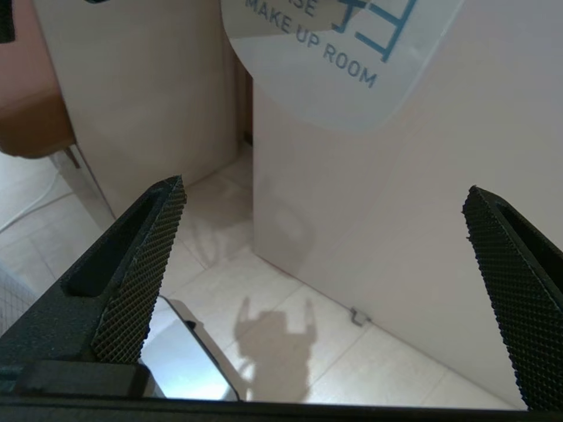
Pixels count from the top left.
- nearest pick (the surface at (407, 267), the surface at (202, 149)): surface at (407, 267)
- front-most of the surface at (216, 161), the surface at (192, 68): surface at (192, 68)
- the surface at (332, 293) depth value (cm): 89.0
- the surface at (216, 161) to the surface at (228, 65) dist (cm): 30.2
- depth order the surface at (228, 65) vs the surface at (554, 65) - farther: surface at (228, 65)
- distance from the surface at (192, 68) to the surface at (332, 293) (cm): 62.3
